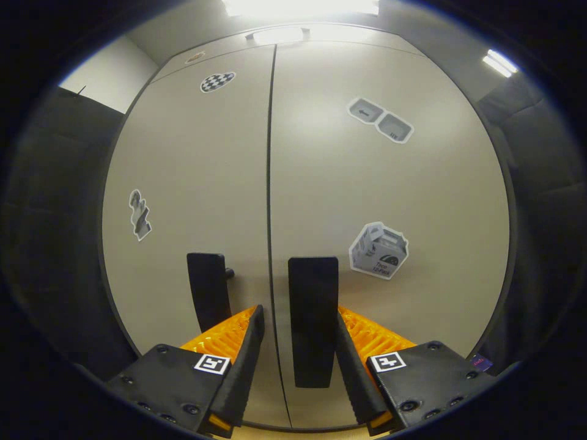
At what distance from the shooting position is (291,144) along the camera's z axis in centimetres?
15.4

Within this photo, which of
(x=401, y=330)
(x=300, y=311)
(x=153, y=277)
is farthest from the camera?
(x=153, y=277)

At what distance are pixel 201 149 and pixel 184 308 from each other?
7.16 inches

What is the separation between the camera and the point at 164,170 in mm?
171

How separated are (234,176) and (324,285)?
121mm

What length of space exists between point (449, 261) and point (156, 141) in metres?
0.335

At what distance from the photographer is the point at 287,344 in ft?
0.464

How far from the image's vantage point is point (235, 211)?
15.7 cm

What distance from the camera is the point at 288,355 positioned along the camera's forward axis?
14.0cm

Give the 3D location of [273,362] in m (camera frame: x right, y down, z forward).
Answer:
(-0.020, 0.154, 0.142)

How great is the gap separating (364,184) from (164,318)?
257mm

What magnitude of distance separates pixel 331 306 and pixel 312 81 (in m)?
0.230

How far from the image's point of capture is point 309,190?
0.148 meters

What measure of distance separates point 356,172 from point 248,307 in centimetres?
15.3

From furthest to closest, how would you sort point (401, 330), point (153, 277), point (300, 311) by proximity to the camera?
1. point (153, 277)
2. point (401, 330)
3. point (300, 311)

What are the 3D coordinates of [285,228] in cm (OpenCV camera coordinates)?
(-0.6, 0.8, 14.9)

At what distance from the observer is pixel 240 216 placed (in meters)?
0.156

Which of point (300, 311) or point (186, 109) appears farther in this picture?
point (186, 109)

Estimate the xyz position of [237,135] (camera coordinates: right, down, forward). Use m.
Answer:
(-0.052, -0.090, 0.163)

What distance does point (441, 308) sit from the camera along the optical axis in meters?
0.123

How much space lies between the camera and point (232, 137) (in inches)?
6.46

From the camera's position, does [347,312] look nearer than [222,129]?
Yes

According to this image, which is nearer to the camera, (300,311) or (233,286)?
(300,311)
